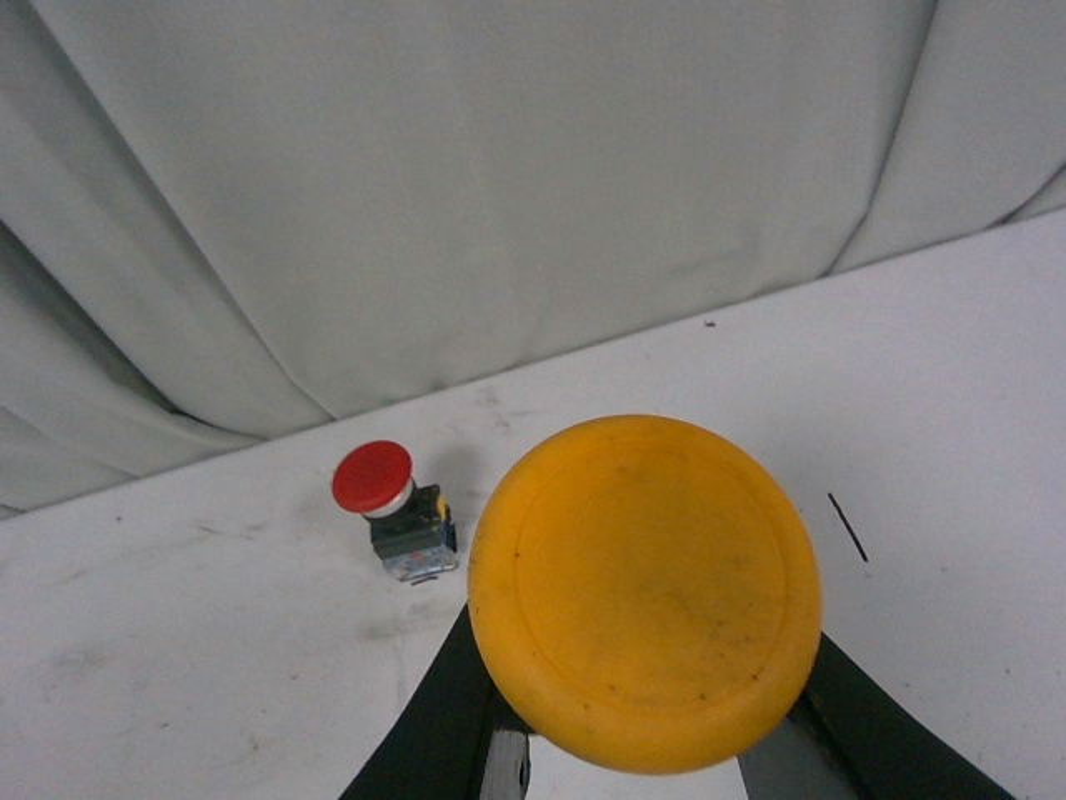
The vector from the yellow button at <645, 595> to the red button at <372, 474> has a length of 10 inches.
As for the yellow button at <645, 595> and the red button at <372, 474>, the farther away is the red button.
